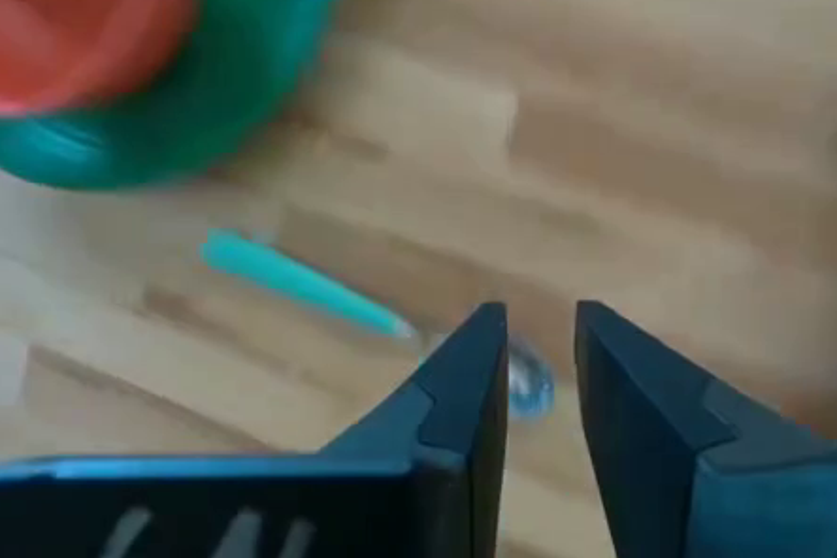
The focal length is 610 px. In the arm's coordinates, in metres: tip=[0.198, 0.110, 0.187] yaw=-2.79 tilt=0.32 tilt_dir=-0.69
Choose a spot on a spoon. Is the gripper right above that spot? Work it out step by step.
Spoon: at (357, 310)
Spot straight below the gripper: (578, 227)
Error right in the image ≈ -0.113 m
Error up in the image ≈ -0.044 m
Image right, in the arm's axes = (cos(yaw), sin(yaw)) = (cos(-2.79), sin(-2.79)) = (-0.939, -0.344)
Image up, in the arm's axes = (-sin(yaw), cos(yaw)) = (0.344, -0.939)
Move = error right · image right + error up · image up = -0.113 · (-0.939, -0.344) + (-0.044) · (0.344, -0.939) = (0.091, 0.080) m
New position = tip + move = (0.198, 0.110) + (0.091, 0.080) = (0.289, 0.190) m
Distance to move = √(0.091² + 0.080²) = 0.121 m
Lined up (within 0.02 m)? 0.121 ≥ 0.02, so no
